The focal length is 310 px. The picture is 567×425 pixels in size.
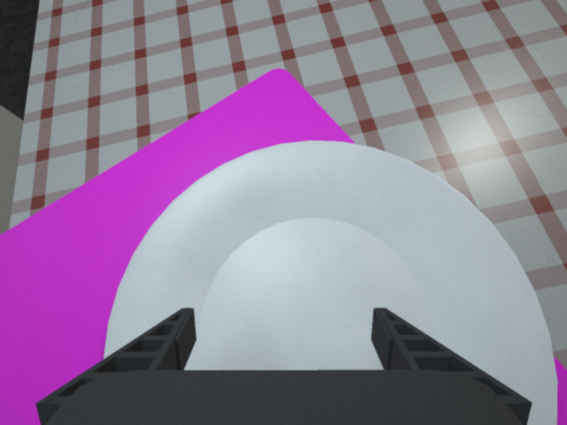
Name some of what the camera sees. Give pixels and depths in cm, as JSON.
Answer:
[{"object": "plate", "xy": [330, 258], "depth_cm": 20.6}]

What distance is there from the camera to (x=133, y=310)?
0.646 ft

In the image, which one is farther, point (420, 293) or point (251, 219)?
point (251, 219)

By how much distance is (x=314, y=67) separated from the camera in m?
0.271

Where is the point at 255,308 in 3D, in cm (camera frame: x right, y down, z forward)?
(-1.8, 6.2, 20.1)

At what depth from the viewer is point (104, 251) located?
0.231m

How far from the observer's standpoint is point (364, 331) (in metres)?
0.189

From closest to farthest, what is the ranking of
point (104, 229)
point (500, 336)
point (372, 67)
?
point (500, 336), point (104, 229), point (372, 67)

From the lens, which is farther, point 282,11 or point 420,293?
point 282,11

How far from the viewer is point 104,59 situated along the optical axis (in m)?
0.303

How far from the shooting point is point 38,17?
1.107 feet

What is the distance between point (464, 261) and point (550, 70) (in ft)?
0.601

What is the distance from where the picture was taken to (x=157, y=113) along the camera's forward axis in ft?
0.895

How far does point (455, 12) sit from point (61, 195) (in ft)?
1.227

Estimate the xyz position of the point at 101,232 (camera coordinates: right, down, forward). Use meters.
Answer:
(-0.139, 0.015, 0.237)

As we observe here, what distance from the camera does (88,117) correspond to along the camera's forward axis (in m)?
0.280

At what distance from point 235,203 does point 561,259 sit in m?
0.215

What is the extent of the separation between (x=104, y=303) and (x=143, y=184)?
0.092m
